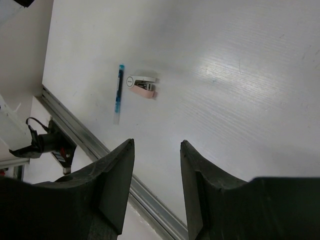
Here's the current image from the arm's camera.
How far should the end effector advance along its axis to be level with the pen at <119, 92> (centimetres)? 26.3 cm
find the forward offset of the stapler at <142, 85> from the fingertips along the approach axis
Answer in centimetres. 22.2 cm
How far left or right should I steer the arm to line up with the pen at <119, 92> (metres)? Left 0.102 m
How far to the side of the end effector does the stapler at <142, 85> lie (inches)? Left 1.5 in
